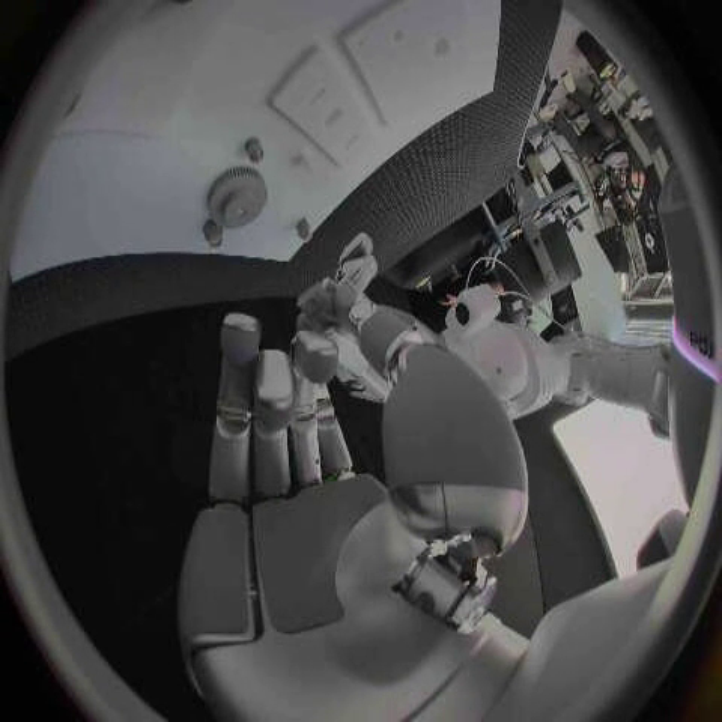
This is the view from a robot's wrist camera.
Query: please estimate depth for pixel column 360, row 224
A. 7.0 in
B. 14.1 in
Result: B
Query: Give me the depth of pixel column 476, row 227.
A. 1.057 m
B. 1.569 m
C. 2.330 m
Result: A
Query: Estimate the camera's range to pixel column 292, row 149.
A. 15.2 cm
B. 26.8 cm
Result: A
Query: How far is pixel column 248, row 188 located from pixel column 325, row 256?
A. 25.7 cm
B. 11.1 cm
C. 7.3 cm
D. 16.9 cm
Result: A
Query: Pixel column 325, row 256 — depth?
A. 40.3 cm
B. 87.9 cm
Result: A
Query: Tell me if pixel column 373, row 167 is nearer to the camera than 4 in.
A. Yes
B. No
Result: B
